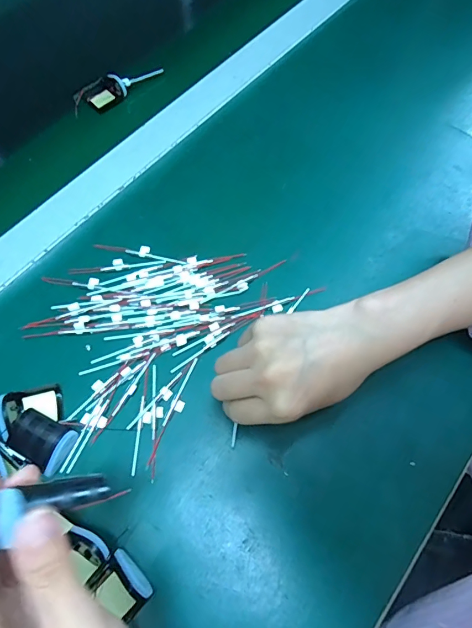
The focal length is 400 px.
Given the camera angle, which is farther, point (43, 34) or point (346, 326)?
point (43, 34)

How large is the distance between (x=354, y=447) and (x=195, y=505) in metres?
0.13

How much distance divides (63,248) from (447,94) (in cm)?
48.2

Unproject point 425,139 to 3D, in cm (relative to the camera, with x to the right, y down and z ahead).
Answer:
(21.3, -19.6, 45.2)

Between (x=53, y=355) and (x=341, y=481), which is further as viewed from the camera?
(x=53, y=355)

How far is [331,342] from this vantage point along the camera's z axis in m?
0.27

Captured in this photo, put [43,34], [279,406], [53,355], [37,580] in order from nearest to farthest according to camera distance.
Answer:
[37,580]
[279,406]
[53,355]
[43,34]

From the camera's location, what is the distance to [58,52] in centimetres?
136.0

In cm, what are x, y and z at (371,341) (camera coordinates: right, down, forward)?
(9.0, 1.8, 27.0)

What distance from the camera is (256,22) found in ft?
5.07

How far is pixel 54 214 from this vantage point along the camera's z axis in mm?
410

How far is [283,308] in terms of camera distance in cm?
36.1

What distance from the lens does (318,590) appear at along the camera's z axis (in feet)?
0.94

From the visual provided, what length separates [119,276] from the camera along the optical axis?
0.37 m

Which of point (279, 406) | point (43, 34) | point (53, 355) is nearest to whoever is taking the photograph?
point (279, 406)

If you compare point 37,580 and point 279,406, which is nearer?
point 37,580

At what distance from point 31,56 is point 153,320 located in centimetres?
146.6

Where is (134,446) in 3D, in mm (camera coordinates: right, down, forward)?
(-79, 103, 313)

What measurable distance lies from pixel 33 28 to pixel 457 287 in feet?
5.13

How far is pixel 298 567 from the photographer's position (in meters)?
0.29

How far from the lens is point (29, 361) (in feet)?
1.11

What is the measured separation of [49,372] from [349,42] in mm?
560

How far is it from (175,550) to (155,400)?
0.357ft
